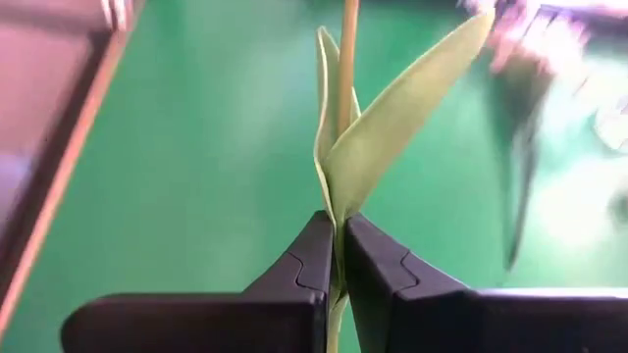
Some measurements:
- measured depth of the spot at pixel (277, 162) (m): 0.278
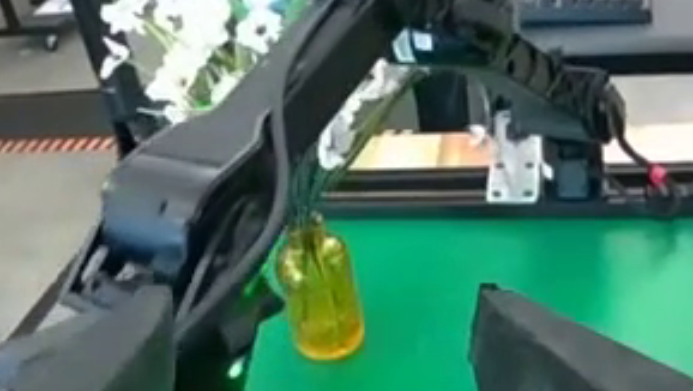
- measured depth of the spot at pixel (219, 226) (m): 0.328
